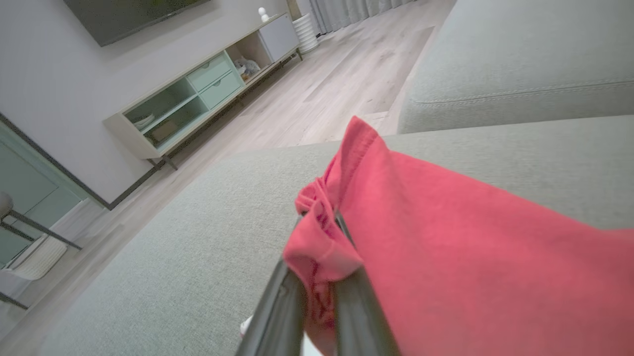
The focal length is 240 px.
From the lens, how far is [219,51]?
1.967m

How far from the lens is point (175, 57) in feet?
6.698

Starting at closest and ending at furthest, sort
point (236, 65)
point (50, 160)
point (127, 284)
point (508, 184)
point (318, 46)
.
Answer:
point (508, 184) < point (127, 284) < point (50, 160) < point (236, 65) < point (318, 46)

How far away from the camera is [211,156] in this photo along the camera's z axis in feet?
5.642

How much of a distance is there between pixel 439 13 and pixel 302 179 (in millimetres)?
2479

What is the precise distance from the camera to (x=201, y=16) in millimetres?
2181

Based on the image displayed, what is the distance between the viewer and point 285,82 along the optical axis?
2.366 m

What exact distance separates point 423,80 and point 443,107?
9.1cm

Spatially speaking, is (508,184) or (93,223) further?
(93,223)

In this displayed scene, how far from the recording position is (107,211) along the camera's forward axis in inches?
71.56

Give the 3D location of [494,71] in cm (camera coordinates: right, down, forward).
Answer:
(27.5, -19.6, 36.9)

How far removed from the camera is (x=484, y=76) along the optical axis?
0.374 metres

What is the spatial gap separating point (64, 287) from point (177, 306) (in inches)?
65.08

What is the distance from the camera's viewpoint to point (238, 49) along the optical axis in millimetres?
2496

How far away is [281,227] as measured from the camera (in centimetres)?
26.0

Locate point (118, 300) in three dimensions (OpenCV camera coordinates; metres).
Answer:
(-0.254, 0.132, 0.304)

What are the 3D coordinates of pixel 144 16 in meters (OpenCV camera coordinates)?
(-1.303, -1.376, 1.773)

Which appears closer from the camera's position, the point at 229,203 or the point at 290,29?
the point at 229,203

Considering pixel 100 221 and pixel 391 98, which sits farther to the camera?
pixel 100 221

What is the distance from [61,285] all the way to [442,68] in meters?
2.004

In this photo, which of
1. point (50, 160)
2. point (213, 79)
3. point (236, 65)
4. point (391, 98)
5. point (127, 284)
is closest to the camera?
point (127, 284)

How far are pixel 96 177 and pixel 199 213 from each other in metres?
1.968

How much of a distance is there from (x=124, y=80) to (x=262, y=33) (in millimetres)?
1264
